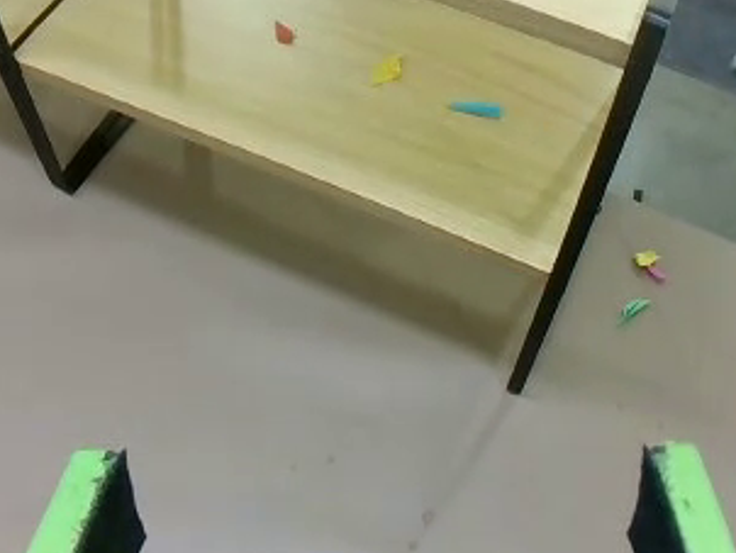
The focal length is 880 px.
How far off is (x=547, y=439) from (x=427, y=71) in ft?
0.88

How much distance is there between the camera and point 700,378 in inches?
24.88

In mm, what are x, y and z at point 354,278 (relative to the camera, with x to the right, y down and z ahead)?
(-10, 2, 674)

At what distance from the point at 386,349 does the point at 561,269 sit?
0.629 feet

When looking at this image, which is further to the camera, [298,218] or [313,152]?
[298,218]

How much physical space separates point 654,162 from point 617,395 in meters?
1.05

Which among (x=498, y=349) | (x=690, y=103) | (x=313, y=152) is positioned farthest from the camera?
(x=690, y=103)

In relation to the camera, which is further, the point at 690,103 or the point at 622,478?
the point at 690,103

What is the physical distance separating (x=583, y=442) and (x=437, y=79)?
0.27m

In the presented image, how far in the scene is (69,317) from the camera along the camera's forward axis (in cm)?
65.0

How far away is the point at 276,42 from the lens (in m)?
0.60

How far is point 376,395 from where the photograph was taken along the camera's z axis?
0.62 meters

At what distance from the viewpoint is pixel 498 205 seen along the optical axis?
0.52m

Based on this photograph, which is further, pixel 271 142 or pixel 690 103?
pixel 690 103

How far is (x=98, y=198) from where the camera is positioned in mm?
713

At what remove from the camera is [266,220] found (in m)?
0.70

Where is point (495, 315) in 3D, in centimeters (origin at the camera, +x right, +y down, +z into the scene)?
(9.6, 3.0, 66.0)

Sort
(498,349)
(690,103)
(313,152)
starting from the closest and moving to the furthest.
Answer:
(313,152) < (498,349) < (690,103)

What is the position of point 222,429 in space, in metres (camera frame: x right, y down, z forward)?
(-0.100, 0.107, 0.604)

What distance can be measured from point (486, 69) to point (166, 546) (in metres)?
0.39

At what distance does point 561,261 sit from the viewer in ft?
1.57

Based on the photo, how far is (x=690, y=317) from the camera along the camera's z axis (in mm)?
661

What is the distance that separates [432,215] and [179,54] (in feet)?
0.72
